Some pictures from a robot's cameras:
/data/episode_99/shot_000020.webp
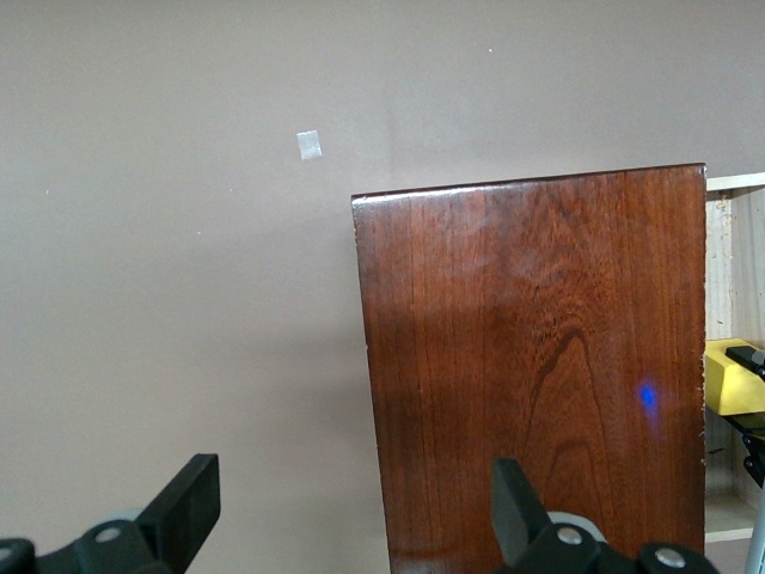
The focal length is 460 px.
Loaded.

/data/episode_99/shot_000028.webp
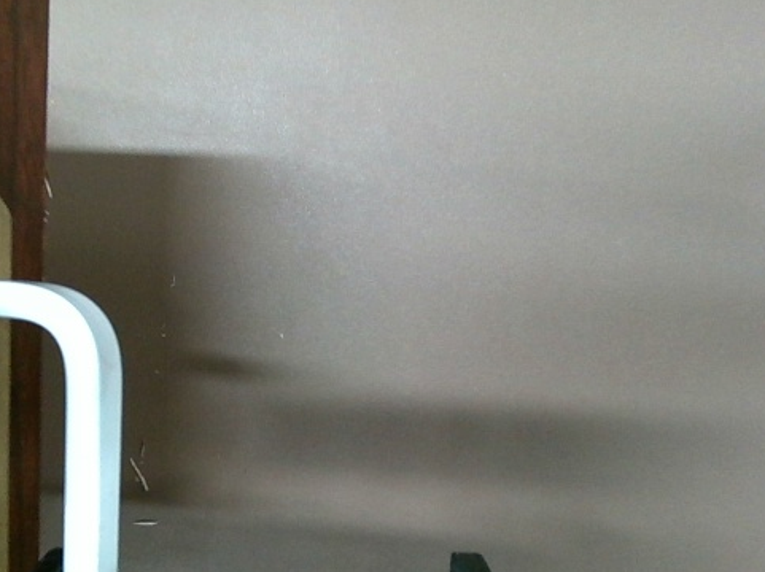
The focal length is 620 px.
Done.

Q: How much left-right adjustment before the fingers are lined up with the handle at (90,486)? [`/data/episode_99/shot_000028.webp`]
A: For the handle at (90,486): 3.5 centimetres to the left.
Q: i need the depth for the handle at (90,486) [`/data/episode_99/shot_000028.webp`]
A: Depth: 12.8 centimetres.
